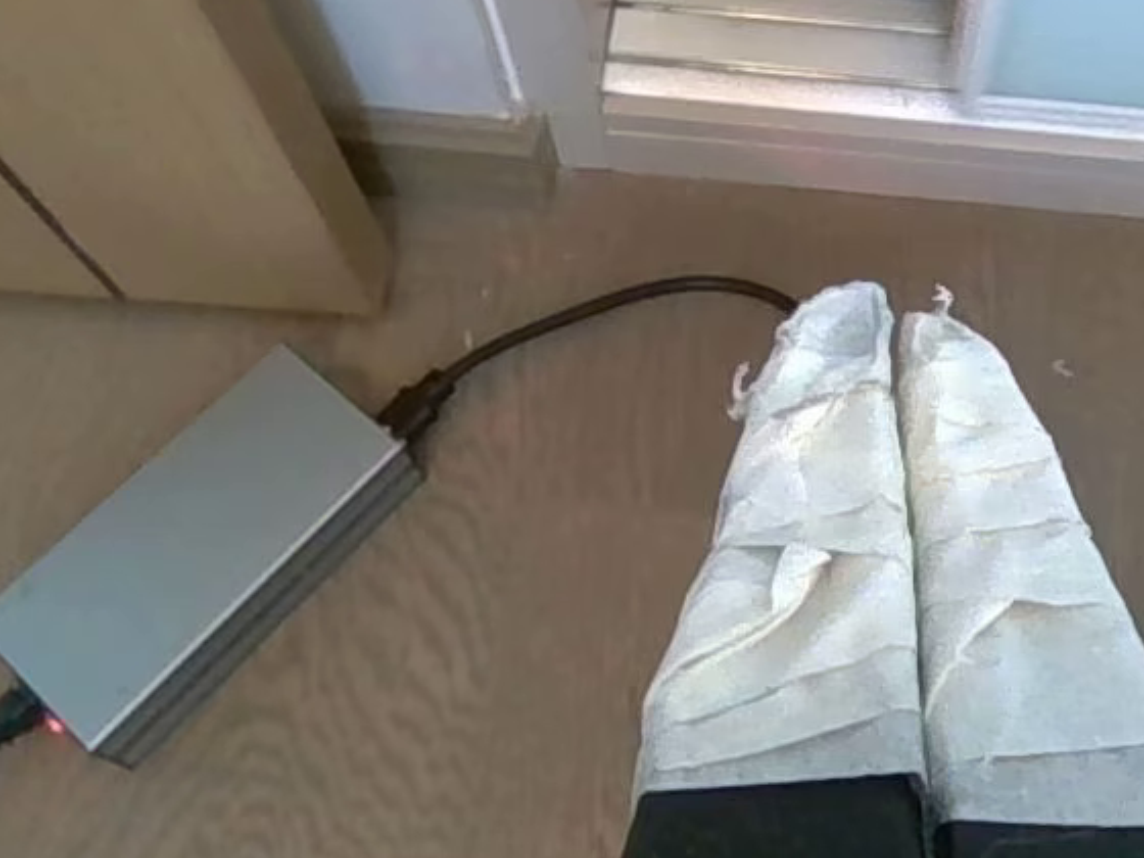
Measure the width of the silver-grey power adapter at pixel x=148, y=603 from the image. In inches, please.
The width of the silver-grey power adapter at pixel x=148, y=603 is 4.5 inches.

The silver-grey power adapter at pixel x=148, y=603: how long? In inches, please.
Physically, the silver-grey power adapter at pixel x=148, y=603 is about 8.5 inches in length.

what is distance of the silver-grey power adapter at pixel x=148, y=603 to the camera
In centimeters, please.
The depth of the silver-grey power adapter at pixel x=148, y=603 is 69.1 centimeters.

